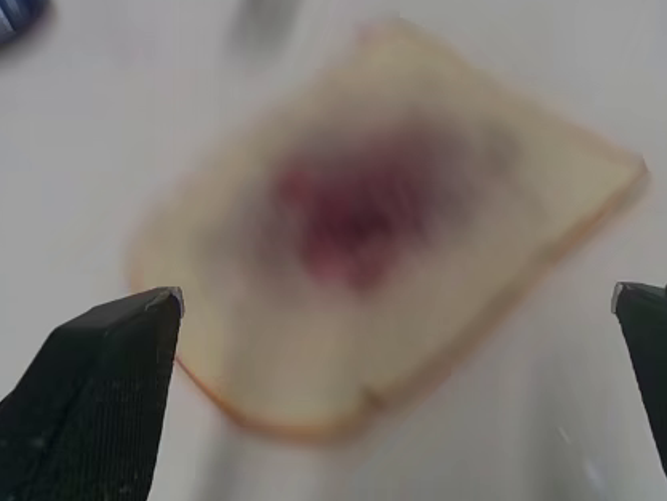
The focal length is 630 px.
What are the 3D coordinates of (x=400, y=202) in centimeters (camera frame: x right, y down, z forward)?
(1.9, -1.4, 18.4)

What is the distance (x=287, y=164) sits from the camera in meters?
0.199

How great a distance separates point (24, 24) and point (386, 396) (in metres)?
0.238

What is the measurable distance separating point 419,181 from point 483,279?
0.121 feet

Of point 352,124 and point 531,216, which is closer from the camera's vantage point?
point 531,216

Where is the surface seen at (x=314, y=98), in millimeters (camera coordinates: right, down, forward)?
(-6, -51, 214)

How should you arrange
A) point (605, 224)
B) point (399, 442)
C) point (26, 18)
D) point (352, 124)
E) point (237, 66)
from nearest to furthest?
point (399, 442) < point (605, 224) < point (352, 124) < point (237, 66) < point (26, 18)

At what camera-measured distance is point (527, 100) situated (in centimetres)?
20.3

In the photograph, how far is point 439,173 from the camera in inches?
7.37

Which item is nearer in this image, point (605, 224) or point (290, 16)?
point (605, 224)

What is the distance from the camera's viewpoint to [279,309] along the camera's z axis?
0.566 ft

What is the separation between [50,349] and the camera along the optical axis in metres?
0.074

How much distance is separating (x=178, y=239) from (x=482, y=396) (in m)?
0.098

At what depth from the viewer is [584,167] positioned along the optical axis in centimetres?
18.1

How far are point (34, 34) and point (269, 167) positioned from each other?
0.498 ft

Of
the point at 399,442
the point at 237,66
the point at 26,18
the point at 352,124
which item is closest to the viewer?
the point at 399,442

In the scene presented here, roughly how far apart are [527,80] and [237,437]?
147 millimetres

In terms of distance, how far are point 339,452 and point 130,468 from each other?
0.084 m

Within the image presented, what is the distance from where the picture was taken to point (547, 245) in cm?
16.9

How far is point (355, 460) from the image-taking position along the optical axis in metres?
0.157

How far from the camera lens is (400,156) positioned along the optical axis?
193 mm

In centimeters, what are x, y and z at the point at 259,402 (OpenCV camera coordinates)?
(-1.9, 3.9, 16.1)

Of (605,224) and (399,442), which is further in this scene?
(605,224)
